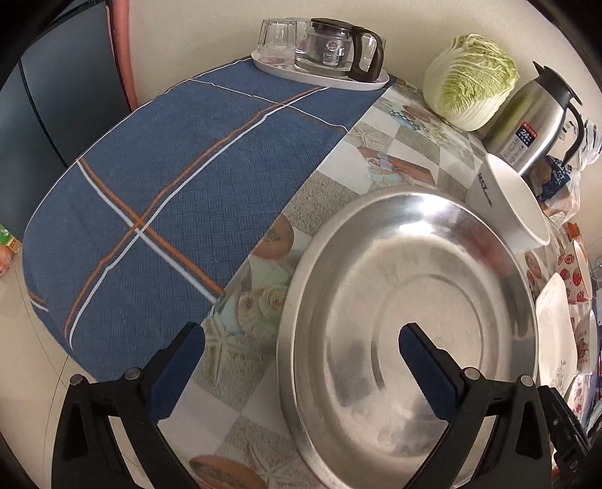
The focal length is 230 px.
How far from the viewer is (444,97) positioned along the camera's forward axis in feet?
0.844

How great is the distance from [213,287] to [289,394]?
0.082 meters

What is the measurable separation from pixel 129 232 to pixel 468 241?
0.289m

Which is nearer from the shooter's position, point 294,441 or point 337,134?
point 294,441

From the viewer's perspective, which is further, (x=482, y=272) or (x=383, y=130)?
(x=383, y=130)

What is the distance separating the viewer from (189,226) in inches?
6.09

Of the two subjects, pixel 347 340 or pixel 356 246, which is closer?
pixel 347 340

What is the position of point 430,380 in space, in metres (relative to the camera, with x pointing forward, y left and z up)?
(0.072, -0.052, -0.048)

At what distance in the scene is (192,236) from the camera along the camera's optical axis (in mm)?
151

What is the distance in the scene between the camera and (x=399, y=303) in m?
0.150

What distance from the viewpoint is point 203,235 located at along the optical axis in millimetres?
153

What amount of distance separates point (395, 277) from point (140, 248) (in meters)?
0.190

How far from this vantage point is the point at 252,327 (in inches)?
5.18

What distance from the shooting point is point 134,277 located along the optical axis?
0.432ft

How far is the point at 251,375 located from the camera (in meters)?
0.119

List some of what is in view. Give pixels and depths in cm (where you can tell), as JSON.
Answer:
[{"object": "blue cloth", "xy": [169, 188], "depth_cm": 16.7}, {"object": "big steel plate", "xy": [414, 301], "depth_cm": 15.2}, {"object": "glass pot", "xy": [320, 64]}]

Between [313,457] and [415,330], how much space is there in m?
0.077

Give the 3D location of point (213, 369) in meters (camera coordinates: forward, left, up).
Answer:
(0.117, 0.051, -0.065)
